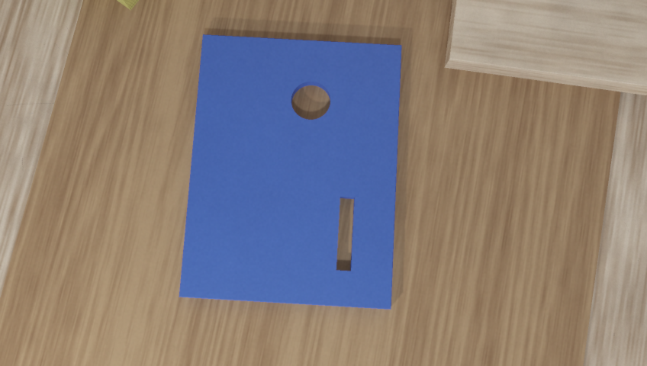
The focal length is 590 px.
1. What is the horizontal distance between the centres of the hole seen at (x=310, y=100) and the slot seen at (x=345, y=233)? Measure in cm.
9.8
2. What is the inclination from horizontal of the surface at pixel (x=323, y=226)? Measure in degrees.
0
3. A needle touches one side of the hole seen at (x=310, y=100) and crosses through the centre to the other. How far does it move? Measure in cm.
2.8
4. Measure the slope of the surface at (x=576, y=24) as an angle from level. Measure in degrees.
0
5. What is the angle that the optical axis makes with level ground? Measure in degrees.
82
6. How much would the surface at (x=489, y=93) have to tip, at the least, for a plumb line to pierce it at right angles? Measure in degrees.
0
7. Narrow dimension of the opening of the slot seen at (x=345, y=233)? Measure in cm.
1.0
